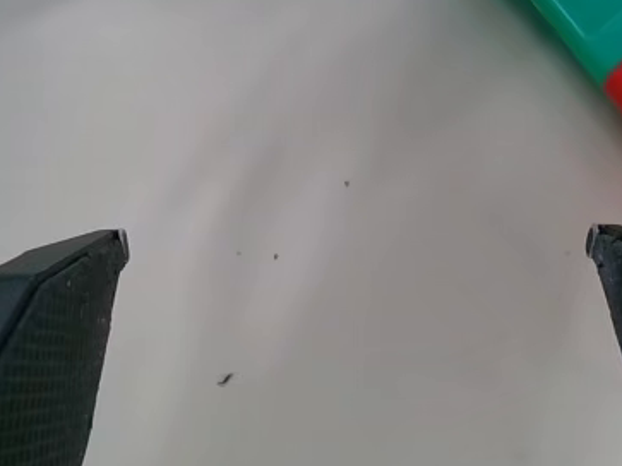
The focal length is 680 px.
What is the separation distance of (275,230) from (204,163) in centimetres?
3.7

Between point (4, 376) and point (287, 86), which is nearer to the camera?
point (4, 376)

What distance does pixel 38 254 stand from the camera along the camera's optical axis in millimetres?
88

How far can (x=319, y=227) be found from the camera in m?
0.216

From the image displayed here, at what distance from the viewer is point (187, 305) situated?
0.660 feet

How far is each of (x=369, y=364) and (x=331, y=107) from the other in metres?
0.101

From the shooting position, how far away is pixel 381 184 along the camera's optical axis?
0.739 feet

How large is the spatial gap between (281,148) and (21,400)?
0.570 feet

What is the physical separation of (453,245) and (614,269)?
0.370 ft

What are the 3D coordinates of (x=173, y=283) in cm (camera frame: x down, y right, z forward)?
(1.5, -4.1, 20.6)

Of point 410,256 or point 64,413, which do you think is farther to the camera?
point 410,256

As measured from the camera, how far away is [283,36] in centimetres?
26.8

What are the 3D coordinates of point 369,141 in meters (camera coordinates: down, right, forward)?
(-0.033, 0.021, 0.237)

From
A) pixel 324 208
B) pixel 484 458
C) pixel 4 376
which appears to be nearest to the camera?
pixel 4 376

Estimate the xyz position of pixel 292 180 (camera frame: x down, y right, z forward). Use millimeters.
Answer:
(-18, -6, 228)

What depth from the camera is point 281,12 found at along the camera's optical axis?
0.275 metres

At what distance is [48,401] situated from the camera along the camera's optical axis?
2.99 inches

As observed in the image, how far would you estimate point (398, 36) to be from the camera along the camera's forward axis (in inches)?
10.54

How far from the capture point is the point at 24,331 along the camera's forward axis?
70mm

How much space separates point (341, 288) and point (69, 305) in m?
0.127

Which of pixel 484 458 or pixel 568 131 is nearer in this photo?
pixel 484 458

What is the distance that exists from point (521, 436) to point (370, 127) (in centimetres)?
11.6

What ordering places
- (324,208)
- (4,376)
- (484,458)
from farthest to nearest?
(324,208) > (484,458) > (4,376)
